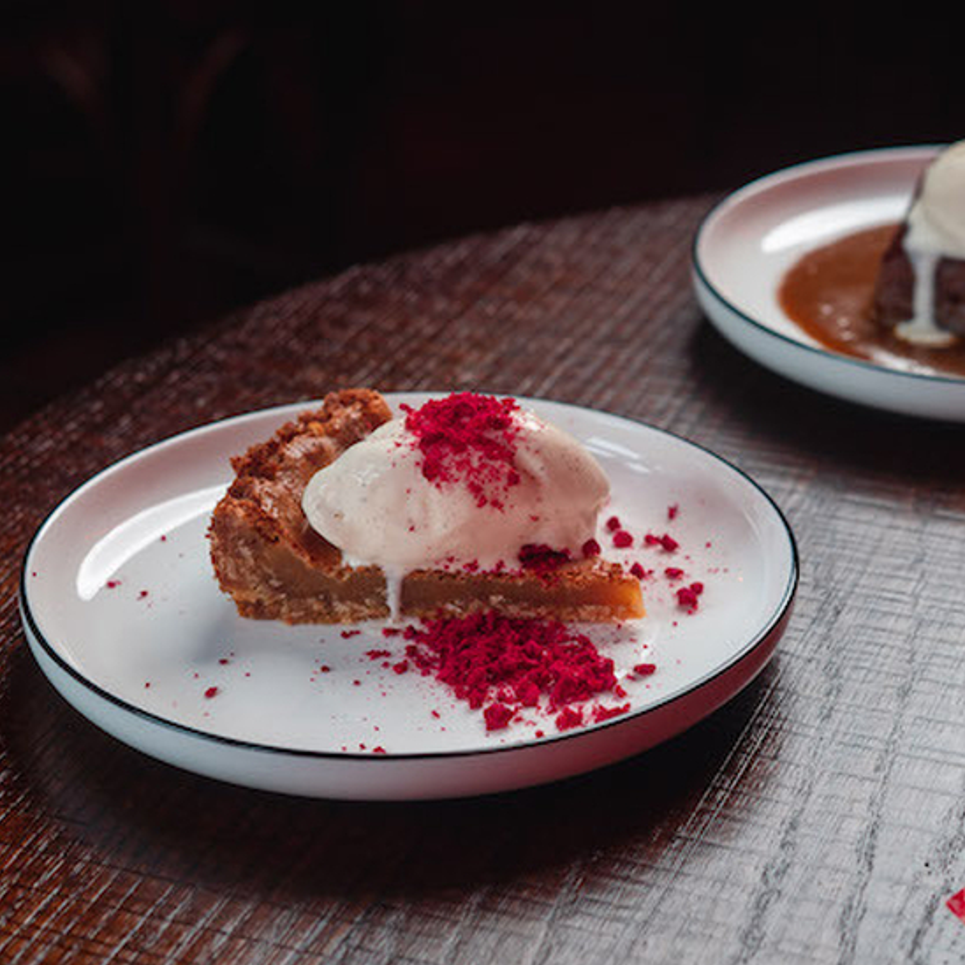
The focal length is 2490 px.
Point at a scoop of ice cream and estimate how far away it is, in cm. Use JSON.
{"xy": [456, 488], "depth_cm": 66.2}
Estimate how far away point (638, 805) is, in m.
0.60
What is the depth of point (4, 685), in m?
0.64
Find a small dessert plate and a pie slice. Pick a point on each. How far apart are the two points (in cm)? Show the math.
Small dessert plate: at (347, 678), depth: about 63.7 cm
Pie slice: at (365, 590), depth: about 66.7 cm
Gap in the image plane: about 2.2 cm
Depth gap = 66.7 - 63.7 = 3.0 cm
Straight-line distance = sqrt(gap in the image plane^2 + depth gap^2) = sqrt(2.2^2 + 3.0^2) = 3.7 cm
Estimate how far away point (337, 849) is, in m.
0.59
